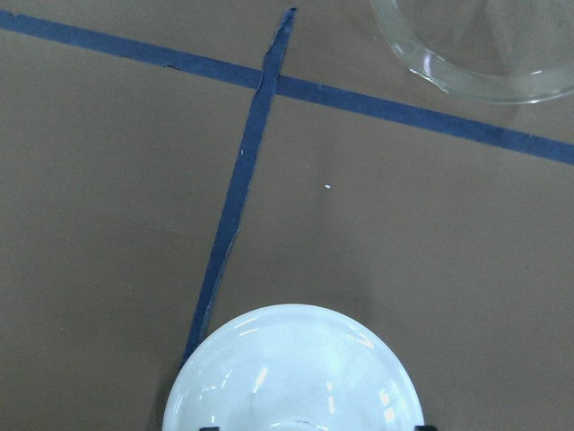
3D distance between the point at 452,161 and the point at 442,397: 0.109 m
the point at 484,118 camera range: 0.201 m
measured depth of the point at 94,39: 0.209 m
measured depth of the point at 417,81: 0.204 m
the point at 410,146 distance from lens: 0.200 m
